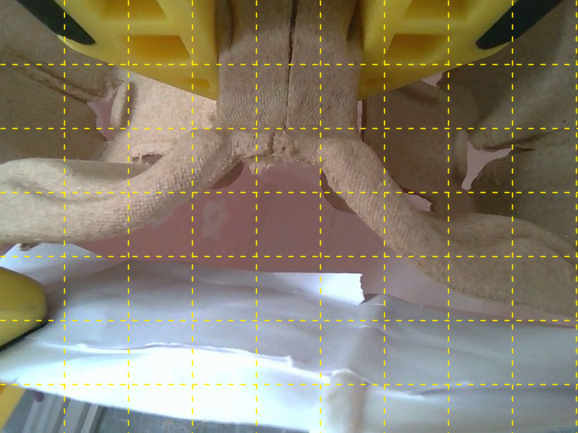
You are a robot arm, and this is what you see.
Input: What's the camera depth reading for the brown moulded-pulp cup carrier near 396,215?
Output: 6.1 cm
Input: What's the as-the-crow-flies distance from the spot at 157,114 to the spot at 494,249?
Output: 10.5 cm
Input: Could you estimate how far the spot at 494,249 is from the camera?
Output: 6.9 cm
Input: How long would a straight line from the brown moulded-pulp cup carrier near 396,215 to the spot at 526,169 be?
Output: 6.9 cm
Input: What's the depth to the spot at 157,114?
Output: 11.7 cm
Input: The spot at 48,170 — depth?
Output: 7.3 cm
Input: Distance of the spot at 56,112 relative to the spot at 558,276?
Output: 14.4 cm
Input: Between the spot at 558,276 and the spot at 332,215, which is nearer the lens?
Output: the spot at 558,276
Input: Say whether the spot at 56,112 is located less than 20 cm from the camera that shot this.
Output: yep
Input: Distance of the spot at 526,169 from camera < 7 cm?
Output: nope
